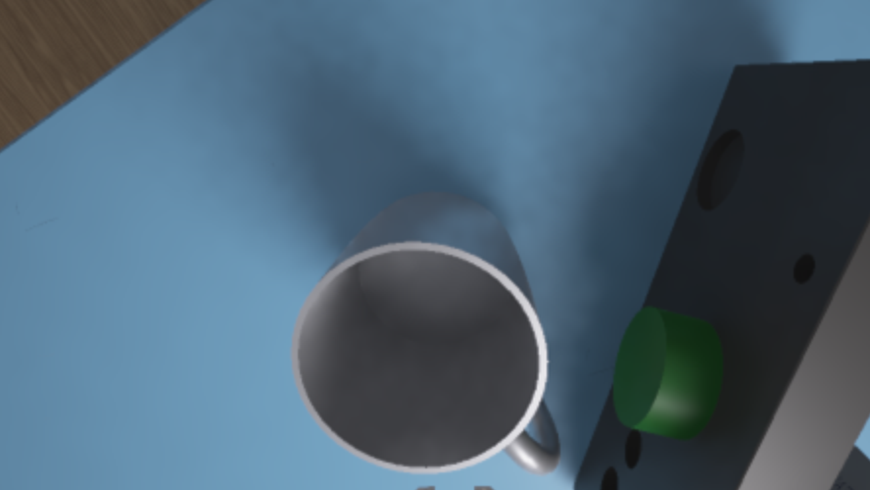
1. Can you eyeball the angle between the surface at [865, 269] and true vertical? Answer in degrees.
90
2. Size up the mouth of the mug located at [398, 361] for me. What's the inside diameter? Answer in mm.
70
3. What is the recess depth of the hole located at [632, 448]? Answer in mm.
6
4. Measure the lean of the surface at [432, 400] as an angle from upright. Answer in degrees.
1
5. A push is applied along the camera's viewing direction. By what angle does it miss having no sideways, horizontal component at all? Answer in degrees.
17
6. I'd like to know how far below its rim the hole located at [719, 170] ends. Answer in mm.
5
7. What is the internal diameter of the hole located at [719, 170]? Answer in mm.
30
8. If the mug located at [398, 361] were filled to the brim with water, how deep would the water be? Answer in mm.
78
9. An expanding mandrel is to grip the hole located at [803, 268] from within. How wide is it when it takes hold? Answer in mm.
8
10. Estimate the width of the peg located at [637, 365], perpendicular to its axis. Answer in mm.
39
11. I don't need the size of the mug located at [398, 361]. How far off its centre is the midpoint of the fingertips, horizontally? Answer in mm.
13
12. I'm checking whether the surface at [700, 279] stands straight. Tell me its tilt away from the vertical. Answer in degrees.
0
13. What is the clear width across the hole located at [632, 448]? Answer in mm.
15
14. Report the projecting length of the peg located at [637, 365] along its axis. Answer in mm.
17
